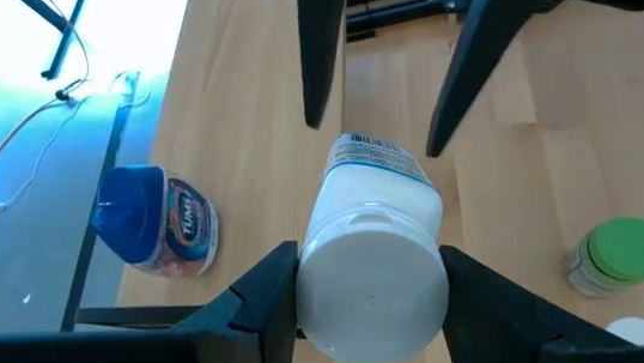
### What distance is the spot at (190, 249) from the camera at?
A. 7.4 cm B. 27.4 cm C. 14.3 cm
B

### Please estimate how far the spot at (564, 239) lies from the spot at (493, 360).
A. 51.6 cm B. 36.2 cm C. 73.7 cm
B

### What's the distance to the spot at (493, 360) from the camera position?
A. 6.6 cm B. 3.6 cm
A

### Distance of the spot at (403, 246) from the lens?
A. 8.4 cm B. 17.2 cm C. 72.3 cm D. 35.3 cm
A

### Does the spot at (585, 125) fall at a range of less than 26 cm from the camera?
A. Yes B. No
B

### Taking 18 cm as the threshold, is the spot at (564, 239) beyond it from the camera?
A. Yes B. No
A

